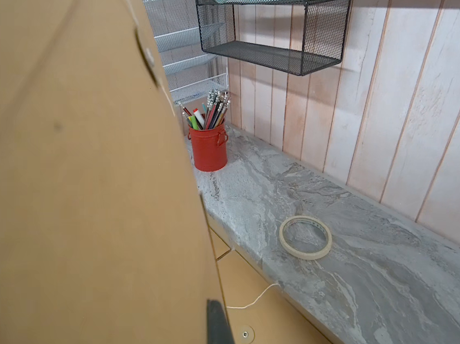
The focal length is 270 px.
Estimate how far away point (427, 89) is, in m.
0.46
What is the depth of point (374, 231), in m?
0.50
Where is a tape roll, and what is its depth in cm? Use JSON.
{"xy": [293, 219], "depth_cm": 54.4}
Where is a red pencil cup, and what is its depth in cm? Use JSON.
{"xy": [208, 141], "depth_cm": 67.8}
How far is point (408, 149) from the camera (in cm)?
52.1
